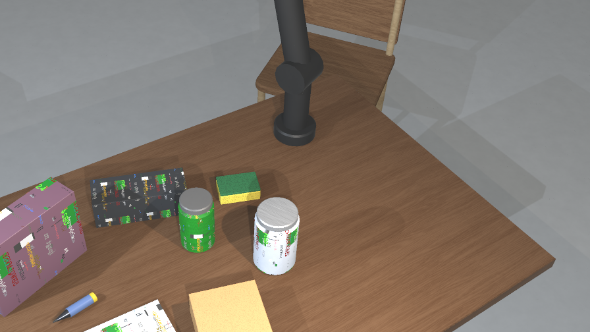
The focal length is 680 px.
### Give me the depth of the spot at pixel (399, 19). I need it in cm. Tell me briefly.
That's 251 cm.

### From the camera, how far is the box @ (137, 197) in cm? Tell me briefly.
Its depth is about 137 cm.

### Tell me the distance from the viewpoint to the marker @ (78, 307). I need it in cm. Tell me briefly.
Somewhere near 123 cm.

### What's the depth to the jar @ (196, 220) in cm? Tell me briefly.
Estimated at 129 cm.

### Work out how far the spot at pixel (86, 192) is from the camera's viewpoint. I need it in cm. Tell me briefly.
That's 147 cm.

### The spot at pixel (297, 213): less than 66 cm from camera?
No.

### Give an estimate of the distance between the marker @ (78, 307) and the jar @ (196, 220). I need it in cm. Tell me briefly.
About 26 cm apart.

